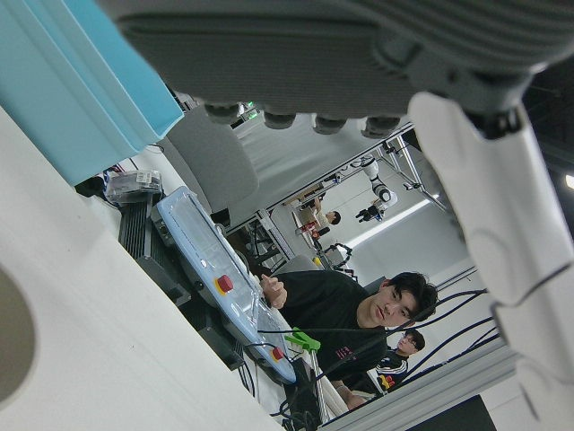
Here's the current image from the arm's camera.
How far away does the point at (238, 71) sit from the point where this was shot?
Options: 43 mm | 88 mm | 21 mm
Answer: 88 mm
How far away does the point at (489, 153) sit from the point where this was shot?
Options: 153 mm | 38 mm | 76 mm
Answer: 76 mm
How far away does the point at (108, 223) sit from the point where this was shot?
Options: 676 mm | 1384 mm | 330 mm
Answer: 676 mm
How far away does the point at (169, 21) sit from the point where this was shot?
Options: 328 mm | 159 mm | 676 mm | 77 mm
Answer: 77 mm
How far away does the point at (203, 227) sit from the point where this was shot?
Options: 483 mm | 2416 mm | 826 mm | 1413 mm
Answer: 826 mm
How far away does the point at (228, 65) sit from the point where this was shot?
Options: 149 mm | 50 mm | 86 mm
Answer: 86 mm
